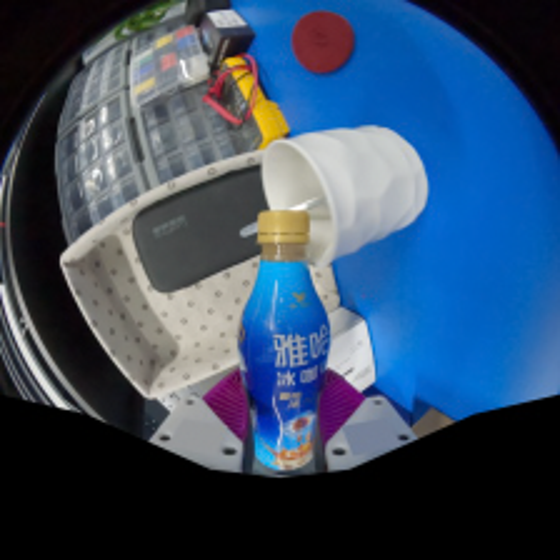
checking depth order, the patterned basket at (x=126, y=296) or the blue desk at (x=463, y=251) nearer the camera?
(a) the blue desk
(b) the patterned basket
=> a
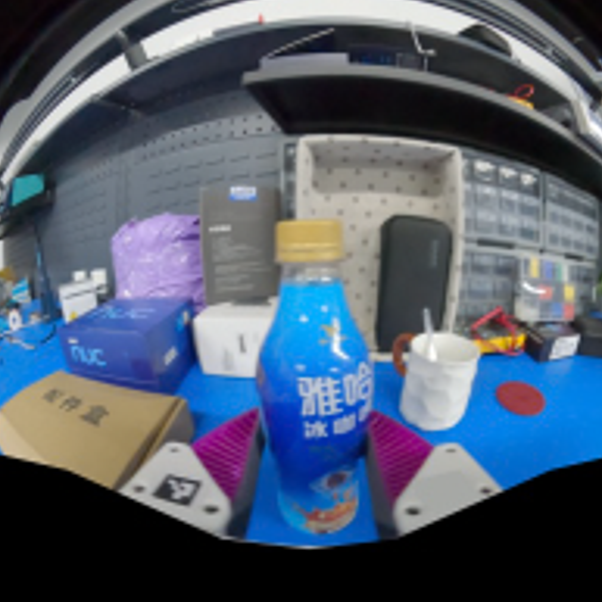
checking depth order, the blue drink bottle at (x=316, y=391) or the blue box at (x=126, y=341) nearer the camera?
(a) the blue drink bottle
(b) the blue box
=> a
